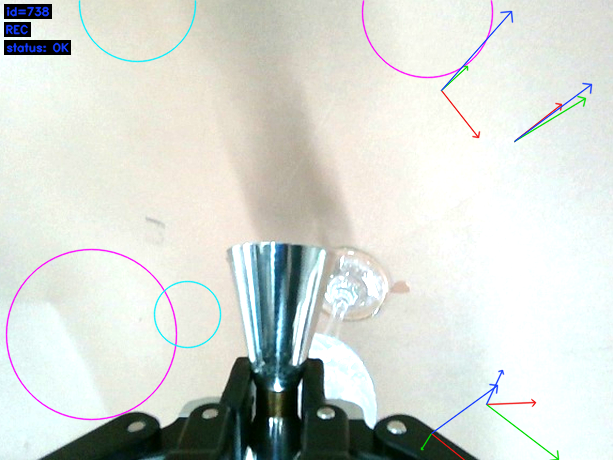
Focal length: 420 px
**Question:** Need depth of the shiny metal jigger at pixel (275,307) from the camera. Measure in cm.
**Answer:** approx. 14.4 cm

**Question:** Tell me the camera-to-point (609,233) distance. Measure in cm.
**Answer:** approx. 28.5 cm

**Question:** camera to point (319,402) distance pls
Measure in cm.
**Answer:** approx. 12.5 cm

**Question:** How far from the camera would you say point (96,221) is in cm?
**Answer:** approx. 39.4 cm

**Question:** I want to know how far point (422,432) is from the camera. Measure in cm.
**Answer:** approx. 10.7 cm

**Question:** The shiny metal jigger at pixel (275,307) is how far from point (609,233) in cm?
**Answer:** approx. 26.2 cm

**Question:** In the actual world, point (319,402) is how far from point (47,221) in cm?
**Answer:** approx. 39.2 cm

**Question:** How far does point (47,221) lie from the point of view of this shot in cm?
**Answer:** approx. 41.0 cm

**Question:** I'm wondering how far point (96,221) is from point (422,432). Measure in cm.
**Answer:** approx. 37.4 cm

